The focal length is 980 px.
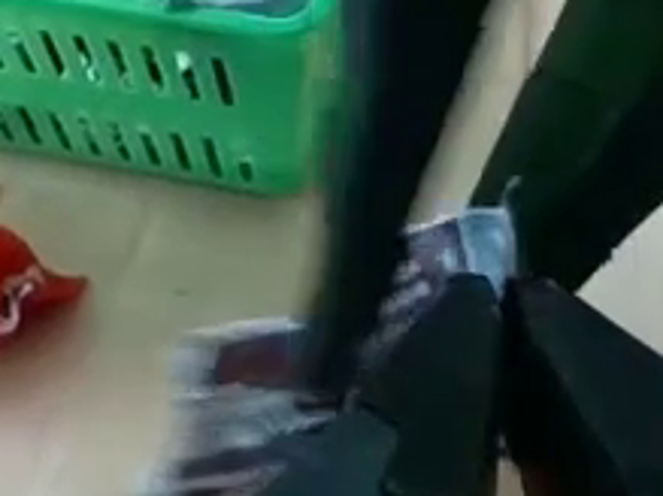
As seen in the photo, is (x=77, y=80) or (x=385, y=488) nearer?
(x=385, y=488)

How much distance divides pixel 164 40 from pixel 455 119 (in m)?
0.081

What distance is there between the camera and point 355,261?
118 millimetres

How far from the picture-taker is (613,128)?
11.8cm

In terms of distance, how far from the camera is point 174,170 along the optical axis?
216mm

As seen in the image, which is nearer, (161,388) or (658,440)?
(658,440)

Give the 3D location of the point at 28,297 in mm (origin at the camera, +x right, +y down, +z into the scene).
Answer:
(-54, 9, 185)

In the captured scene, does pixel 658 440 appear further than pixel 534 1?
No

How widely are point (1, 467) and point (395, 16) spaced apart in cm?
11.3

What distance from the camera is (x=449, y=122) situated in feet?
0.374

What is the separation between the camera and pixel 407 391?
77 mm

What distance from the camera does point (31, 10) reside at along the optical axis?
0.179 m

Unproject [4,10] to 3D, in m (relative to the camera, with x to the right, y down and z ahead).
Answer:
(-0.059, -0.044, 0.181)

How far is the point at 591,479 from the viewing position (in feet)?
0.243

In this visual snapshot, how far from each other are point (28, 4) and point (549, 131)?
10.0cm

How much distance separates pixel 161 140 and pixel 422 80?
0.106 meters

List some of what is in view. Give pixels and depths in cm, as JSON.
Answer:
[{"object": "dark brown candy", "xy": [234, 418], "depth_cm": 13.5}]

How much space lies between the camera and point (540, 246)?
0.123 meters
